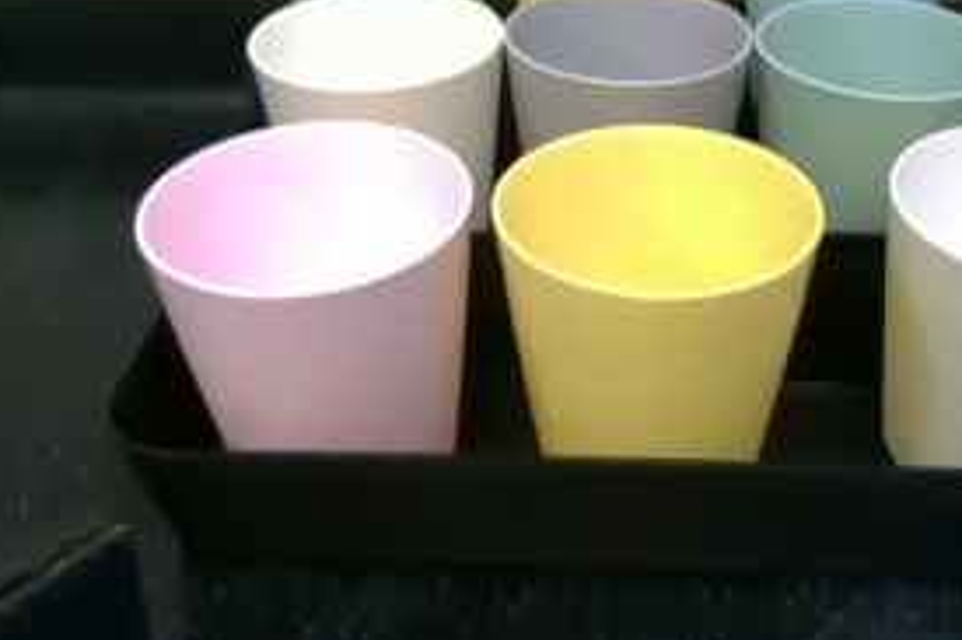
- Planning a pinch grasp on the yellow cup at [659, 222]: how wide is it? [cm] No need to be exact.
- 6 cm.
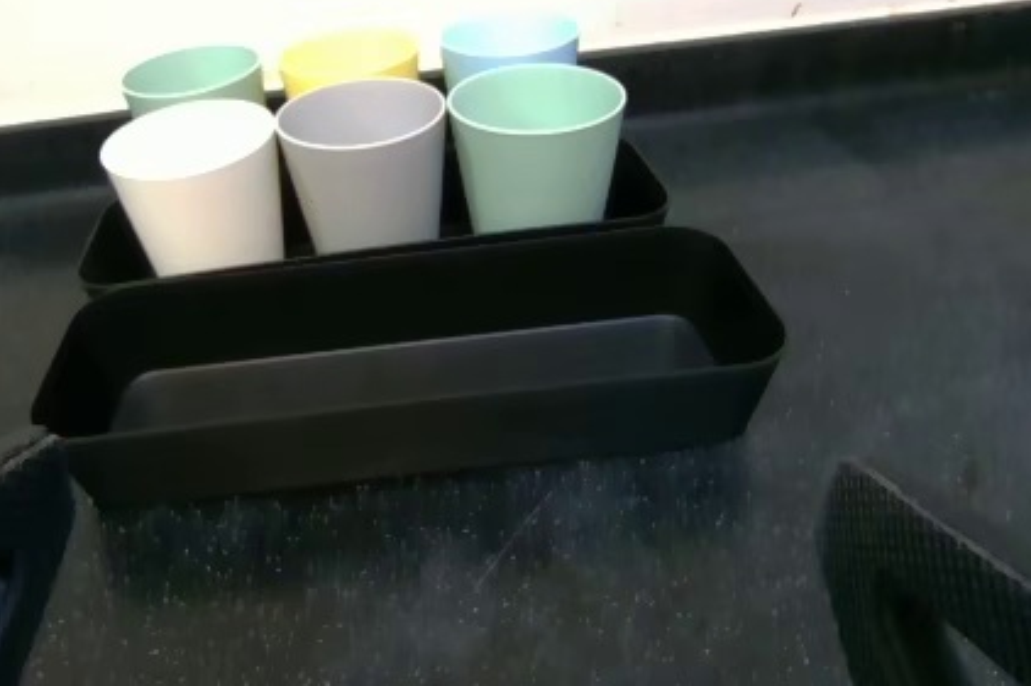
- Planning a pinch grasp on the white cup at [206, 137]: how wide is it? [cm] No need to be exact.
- 6 cm.
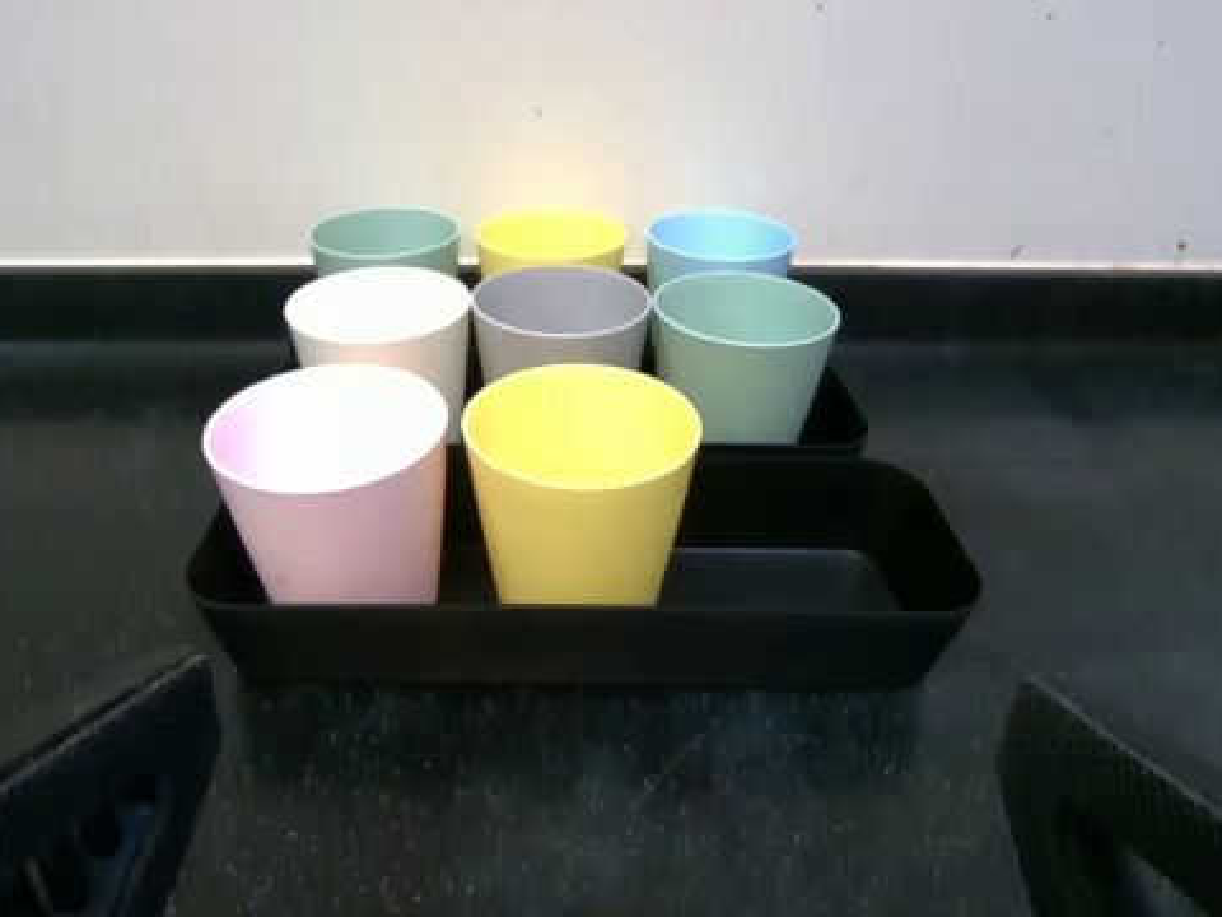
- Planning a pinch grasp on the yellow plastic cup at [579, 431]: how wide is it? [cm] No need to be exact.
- 6 cm.
